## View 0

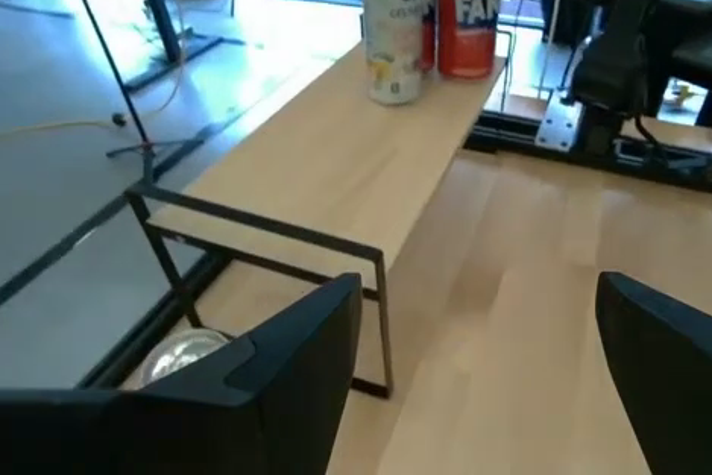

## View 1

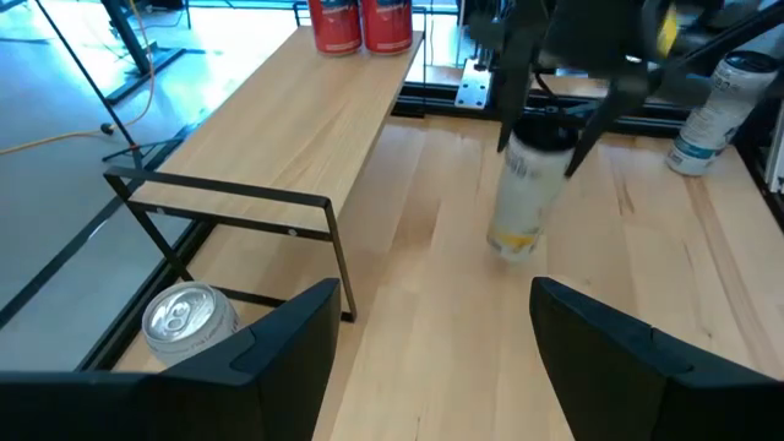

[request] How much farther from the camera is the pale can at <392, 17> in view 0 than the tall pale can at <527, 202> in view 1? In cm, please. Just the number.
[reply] 9.8
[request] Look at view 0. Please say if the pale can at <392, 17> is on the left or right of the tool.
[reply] left
